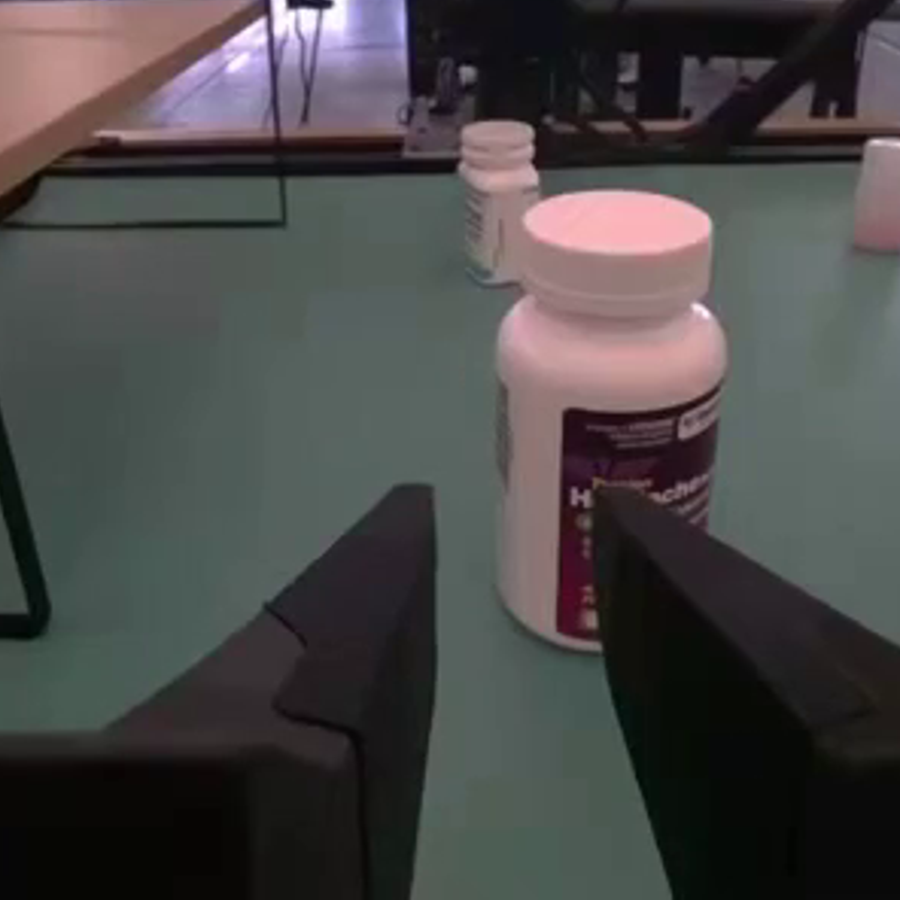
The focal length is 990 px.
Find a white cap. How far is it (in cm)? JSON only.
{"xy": [615, 250], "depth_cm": 25.4}
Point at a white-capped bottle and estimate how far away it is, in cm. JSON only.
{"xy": [609, 335], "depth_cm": 26.4}
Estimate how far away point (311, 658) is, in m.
0.07
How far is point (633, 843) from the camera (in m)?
0.25
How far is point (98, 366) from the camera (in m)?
0.50
